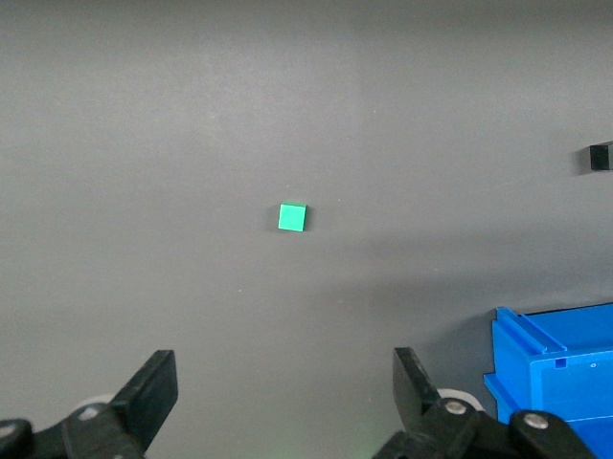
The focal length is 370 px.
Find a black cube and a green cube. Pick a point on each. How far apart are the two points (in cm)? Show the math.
Black cube: pixel (599, 156), depth: about 52.7 cm
Green cube: pixel (291, 218), depth: about 53.7 cm
Offset across the image: about 45.0 cm
Depth offset = 53.7 - 52.7 = 1.0 cm
Straight-line distance = sqrt(offset across the image^2 + depth offset^2) = sqrt(45.0^2 + 1.0^2) = 45.0 cm
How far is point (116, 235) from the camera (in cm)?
58.0
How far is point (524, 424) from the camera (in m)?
0.096
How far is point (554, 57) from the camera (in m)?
0.507
